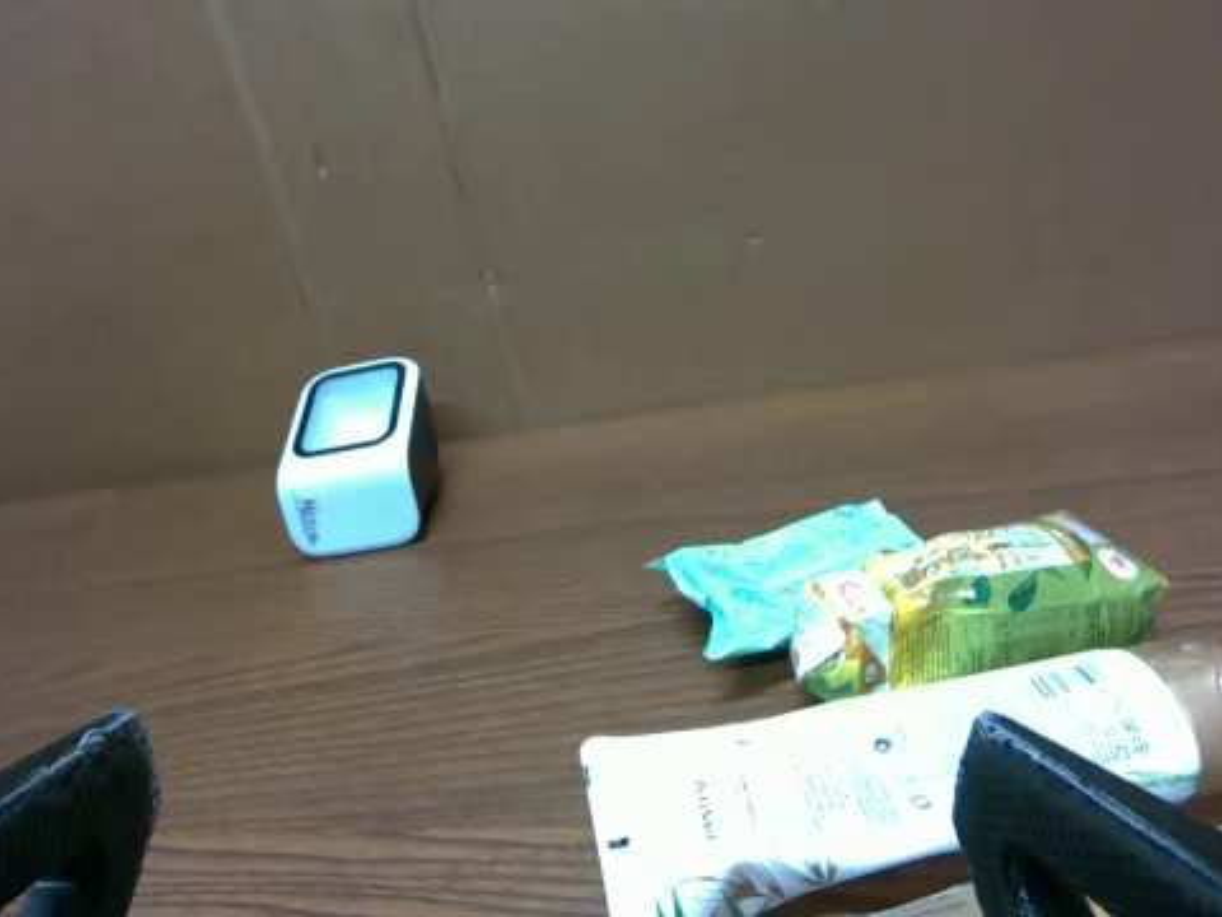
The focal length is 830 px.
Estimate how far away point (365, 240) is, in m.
0.622
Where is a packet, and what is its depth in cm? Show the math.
Position in the image: (986, 599)
Edges: (795, 634), (1150, 568)
Size in the image = √((1150 − 795)² + (634 − 568)²) = 361 px
Actual size ≈ 13.5 cm
Distance = focal length × actual size ÷ size in the image = 830 × 13.5 ÷ 361 = 31.0 cm
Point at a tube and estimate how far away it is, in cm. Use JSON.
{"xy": [749, 813], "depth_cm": 26.2}
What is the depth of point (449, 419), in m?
0.677
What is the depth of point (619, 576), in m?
0.449
